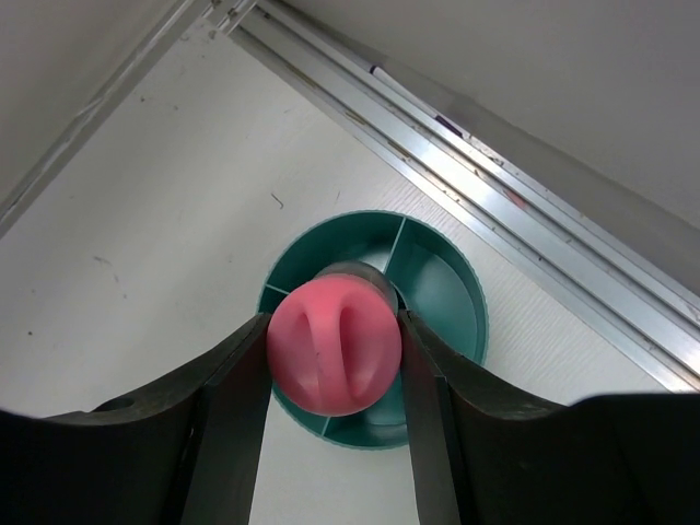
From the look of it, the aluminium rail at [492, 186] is 38cm from the camera.
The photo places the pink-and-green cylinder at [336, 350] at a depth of 12cm.
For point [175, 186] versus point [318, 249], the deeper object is point [175, 186].
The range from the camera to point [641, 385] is 31cm.
